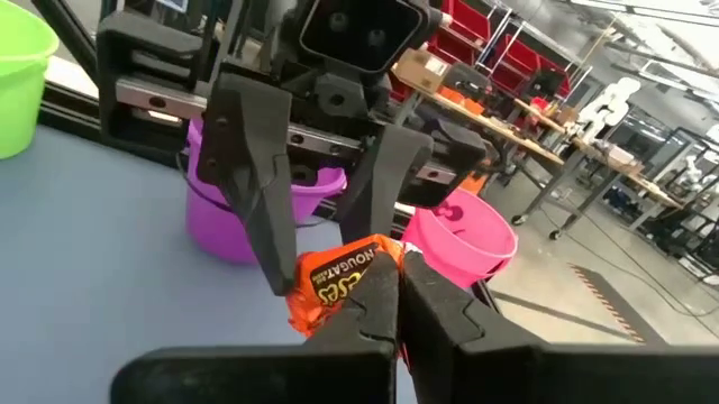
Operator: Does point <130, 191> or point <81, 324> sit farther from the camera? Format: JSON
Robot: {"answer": "point <130, 191>"}
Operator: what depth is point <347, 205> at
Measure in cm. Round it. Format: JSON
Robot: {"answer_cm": 18}
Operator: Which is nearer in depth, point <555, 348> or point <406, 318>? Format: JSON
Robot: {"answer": "point <555, 348>"}
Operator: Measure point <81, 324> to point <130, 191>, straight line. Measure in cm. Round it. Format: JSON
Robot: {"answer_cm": 17}
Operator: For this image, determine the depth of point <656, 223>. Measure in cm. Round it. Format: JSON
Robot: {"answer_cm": 547}
